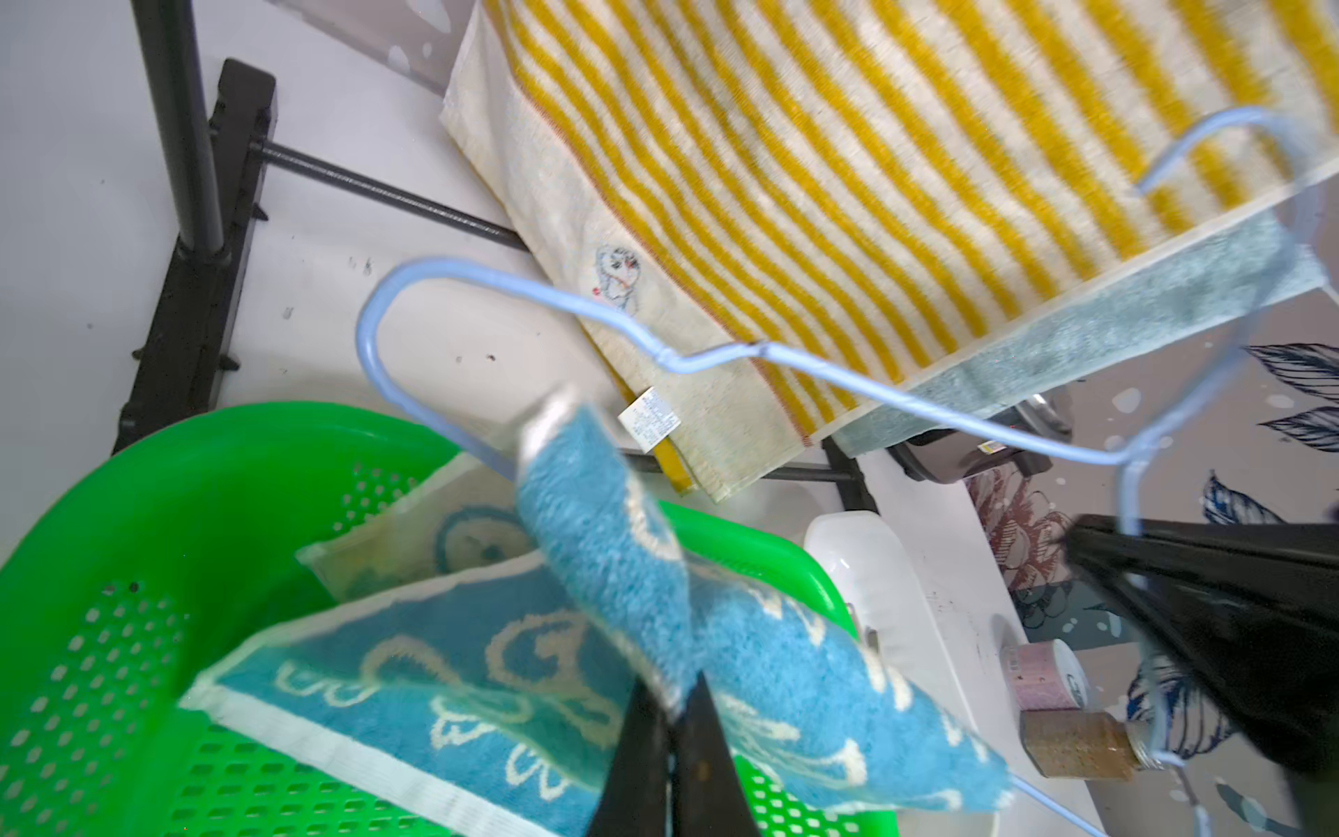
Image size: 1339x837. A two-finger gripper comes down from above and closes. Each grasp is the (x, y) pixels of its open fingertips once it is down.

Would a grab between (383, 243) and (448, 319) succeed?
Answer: Yes

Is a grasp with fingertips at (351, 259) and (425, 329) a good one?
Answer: Yes

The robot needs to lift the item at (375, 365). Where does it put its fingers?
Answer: [[358, 282], [410, 315]]

